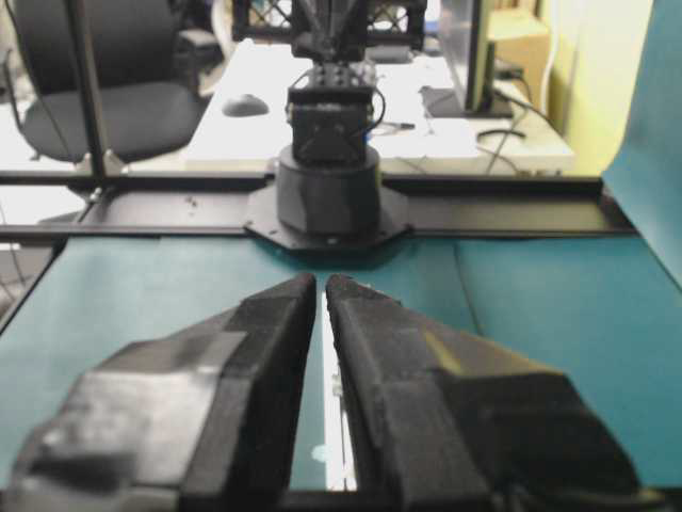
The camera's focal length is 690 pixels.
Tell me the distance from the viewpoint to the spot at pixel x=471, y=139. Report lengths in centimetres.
118.0
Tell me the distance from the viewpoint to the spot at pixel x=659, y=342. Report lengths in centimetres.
66.3
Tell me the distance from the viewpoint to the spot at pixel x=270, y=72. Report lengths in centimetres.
156.5
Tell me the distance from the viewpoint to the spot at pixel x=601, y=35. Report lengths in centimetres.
178.6
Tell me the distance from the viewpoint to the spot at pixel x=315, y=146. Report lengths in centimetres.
68.9
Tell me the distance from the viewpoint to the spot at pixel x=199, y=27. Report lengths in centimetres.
303.5
